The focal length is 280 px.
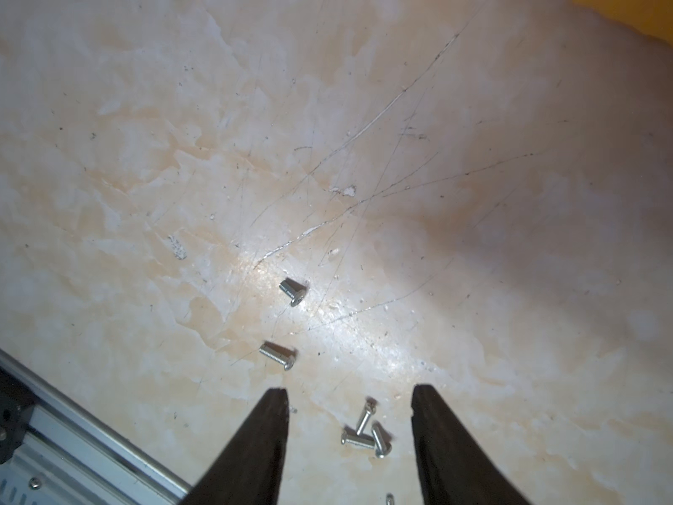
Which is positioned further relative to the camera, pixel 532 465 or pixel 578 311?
pixel 532 465

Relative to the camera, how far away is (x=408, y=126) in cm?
15.0

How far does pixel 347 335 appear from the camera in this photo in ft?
0.588

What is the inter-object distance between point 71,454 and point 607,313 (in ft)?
1.307

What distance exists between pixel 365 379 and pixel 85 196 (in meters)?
0.219

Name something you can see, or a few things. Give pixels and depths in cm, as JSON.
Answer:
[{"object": "single screw", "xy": [277, 355], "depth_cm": 18.4}, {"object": "worktop", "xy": [159, 174], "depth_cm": 18.2}]

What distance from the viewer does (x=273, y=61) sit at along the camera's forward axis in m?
0.157

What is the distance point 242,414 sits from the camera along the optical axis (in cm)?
20.5

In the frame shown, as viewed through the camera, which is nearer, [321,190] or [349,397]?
[321,190]

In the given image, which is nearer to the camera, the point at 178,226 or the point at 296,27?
the point at 296,27

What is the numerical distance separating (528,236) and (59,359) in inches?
13.28

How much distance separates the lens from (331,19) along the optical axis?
148 mm

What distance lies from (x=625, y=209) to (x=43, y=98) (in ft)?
1.139

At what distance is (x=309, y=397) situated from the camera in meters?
0.193

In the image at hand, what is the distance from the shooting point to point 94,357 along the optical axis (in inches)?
8.63

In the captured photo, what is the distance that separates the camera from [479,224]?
15.3 cm

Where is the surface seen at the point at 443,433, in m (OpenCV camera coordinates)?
(0.028, 0.043, 0.072)

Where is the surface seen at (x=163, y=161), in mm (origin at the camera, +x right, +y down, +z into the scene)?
(-108, -53, 180)
